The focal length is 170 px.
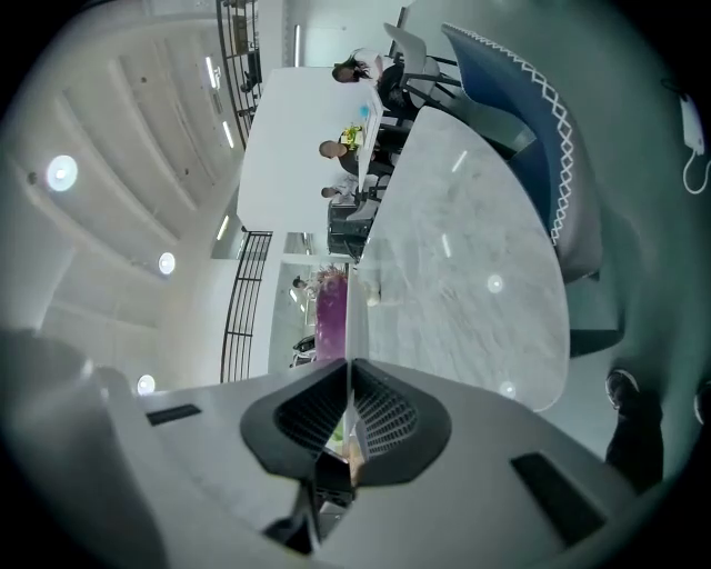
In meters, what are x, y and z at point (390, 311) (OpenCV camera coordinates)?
(0.108, 0.095, 0.509)

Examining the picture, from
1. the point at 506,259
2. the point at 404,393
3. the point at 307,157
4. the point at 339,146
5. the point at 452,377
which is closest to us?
the point at 404,393

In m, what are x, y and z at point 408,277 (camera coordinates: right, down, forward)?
(0.130, -0.010, 0.403)

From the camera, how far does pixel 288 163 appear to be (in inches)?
100.80

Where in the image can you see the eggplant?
(330, 316)

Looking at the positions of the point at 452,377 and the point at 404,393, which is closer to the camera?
the point at 404,393

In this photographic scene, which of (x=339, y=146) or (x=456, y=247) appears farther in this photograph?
(x=339, y=146)

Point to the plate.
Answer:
[357, 311]

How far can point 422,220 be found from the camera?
340 millimetres

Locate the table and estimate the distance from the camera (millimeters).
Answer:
(468, 278), 211 millimeters

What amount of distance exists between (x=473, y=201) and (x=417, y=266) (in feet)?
0.61

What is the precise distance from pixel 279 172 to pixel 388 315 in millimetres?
3470

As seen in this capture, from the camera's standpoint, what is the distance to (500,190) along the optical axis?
5.95 inches

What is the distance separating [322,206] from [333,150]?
189.5cm

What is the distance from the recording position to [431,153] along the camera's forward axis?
291 mm

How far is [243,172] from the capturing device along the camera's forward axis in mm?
2677

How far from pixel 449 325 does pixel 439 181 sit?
263mm

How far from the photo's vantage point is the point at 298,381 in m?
0.07

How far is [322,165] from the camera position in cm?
258.9

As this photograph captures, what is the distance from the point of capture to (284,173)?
8.996 ft
